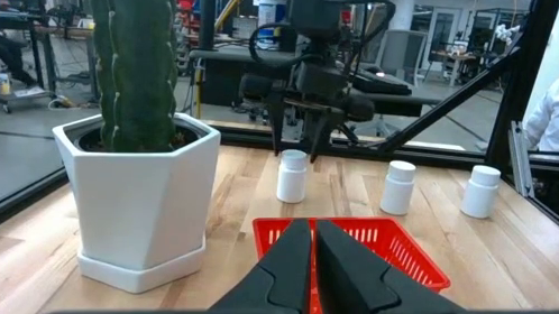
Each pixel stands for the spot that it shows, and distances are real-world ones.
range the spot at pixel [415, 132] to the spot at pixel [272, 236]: 485 mm.
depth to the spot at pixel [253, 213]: 511 mm.
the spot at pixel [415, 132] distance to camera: 744 mm.
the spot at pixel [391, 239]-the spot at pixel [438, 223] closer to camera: The spot at pixel [391, 239].
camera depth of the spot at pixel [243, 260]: 412 mm.
